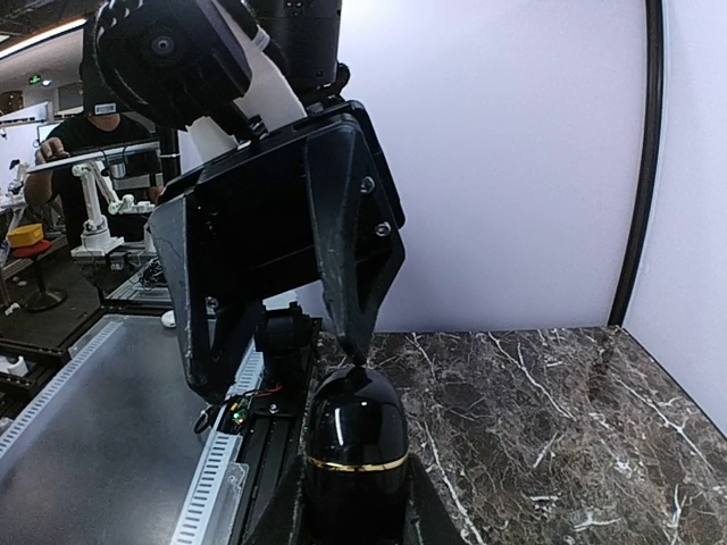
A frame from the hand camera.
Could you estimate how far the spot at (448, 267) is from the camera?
79.5 centimeters
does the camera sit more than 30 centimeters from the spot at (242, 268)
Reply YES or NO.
NO
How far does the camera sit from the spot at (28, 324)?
209.1 centimeters
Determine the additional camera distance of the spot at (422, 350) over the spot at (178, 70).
61.5 centimeters
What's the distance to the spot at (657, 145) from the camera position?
65.1 centimeters
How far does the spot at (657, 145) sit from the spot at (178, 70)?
93.9 centimeters
